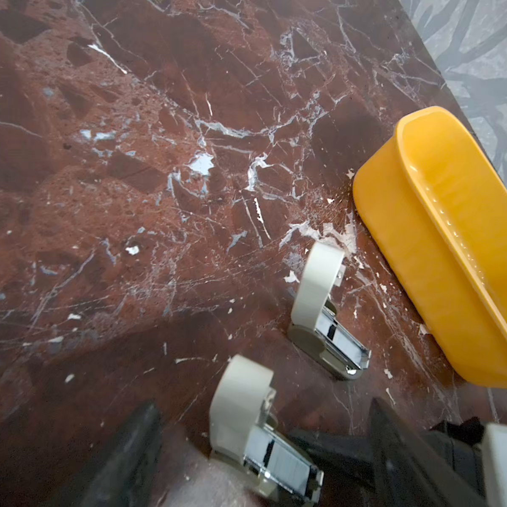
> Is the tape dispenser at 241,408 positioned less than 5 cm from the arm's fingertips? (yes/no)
Yes
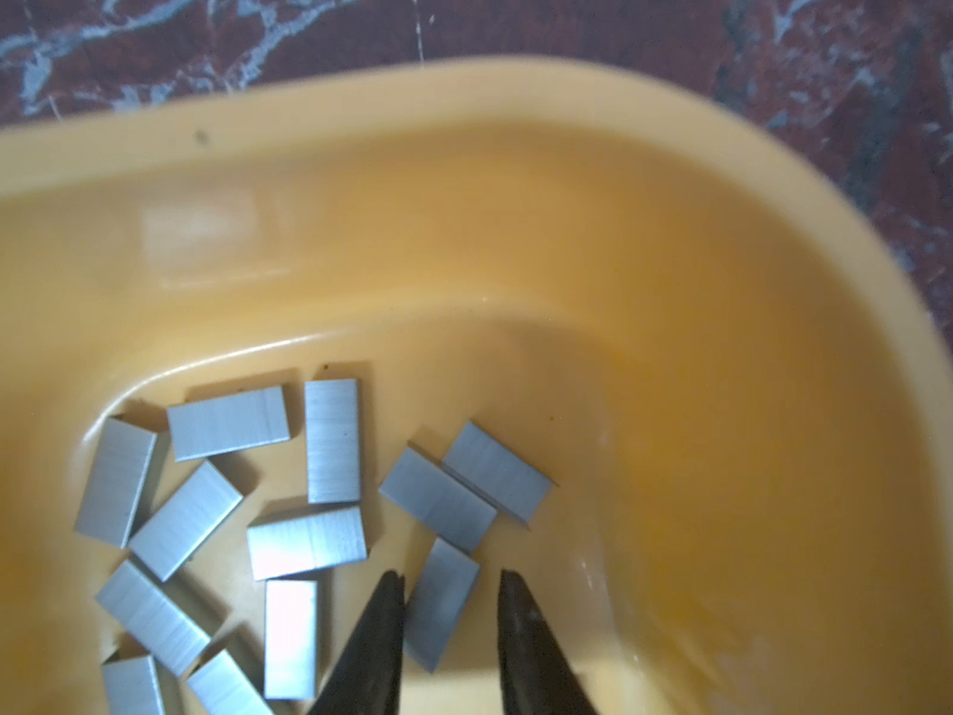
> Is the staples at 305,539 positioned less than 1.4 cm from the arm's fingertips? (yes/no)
No
